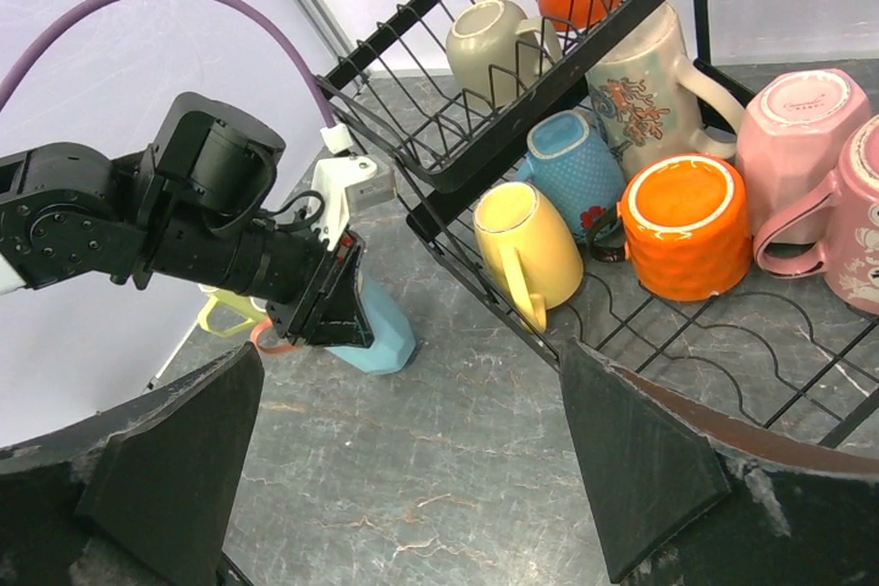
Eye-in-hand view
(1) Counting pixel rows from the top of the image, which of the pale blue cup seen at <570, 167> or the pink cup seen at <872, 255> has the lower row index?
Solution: the pale blue cup
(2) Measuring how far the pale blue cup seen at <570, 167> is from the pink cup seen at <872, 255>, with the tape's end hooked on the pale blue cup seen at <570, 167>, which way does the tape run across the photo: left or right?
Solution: right
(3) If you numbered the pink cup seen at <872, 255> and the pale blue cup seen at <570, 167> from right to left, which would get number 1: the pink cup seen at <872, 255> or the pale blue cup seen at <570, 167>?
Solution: the pink cup
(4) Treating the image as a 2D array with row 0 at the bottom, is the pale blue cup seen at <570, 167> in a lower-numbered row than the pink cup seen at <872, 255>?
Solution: no
